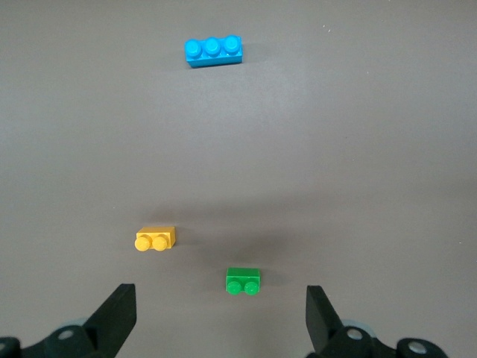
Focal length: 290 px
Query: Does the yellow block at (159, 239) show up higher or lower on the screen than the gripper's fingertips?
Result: higher
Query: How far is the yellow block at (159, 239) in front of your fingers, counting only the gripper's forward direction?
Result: ~34.6 cm
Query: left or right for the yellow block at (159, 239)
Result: left
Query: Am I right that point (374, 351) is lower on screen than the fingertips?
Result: yes
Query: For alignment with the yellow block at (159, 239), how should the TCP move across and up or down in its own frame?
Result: 13.5 cm left / 7.0 cm down
